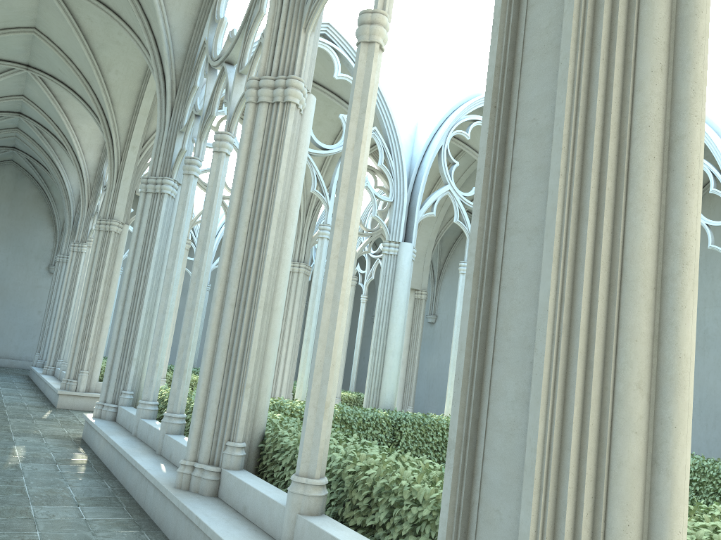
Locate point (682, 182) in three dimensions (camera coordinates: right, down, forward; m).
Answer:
(1.10, -0.30, 2.14)

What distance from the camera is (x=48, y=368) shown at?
17049mm

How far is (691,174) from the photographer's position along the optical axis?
2.14 meters

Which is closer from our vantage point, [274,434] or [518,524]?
[518,524]

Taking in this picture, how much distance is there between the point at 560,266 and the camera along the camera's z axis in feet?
7.10

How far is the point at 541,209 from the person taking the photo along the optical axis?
238cm

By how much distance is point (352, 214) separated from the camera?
424 cm

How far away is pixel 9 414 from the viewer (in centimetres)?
1087

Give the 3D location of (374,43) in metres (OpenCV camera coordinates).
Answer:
(0.10, -1.62, 4.45)

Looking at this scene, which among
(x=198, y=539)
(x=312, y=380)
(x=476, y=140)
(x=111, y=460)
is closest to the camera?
(x=312, y=380)

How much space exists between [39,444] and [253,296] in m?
5.02

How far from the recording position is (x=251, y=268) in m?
5.45

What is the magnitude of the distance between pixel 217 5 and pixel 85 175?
33.3ft

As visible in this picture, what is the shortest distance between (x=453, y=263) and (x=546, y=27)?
2125 centimetres

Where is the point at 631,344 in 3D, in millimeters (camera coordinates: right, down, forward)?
(900, 247, 2075)

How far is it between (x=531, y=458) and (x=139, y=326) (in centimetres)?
814

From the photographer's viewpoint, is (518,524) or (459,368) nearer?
(518,524)

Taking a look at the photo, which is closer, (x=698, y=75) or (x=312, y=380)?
(x=698, y=75)

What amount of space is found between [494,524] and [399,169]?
10281 mm

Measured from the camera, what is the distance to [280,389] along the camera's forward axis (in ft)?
50.5

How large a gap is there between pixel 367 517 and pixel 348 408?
6338 millimetres

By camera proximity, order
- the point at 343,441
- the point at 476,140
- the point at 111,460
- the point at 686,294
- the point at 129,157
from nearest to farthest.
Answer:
1. the point at 686,294
2. the point at 343,441
3. the point at 111,460
4. the point at 129,157
5. the point at 476,140

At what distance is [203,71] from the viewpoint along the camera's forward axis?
9.92m
